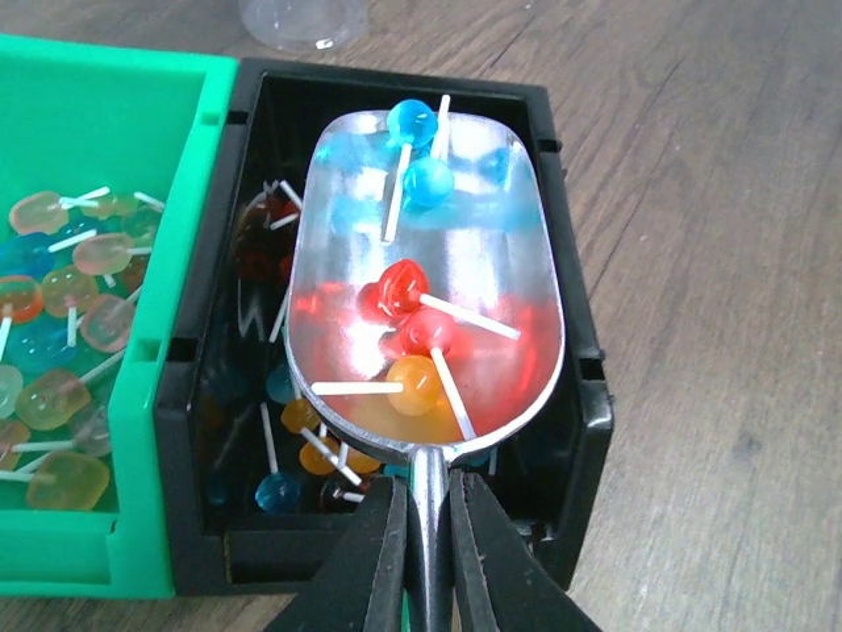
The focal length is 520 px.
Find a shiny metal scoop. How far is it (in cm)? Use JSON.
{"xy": [480, 246], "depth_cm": 12.8}
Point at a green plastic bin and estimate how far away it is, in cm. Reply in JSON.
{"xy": [95, 117], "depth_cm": 20.5}
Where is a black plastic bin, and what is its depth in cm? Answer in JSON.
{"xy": [232, 549], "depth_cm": 14.7}
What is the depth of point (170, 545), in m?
0.14
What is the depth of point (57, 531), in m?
0.14
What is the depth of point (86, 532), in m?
0.14
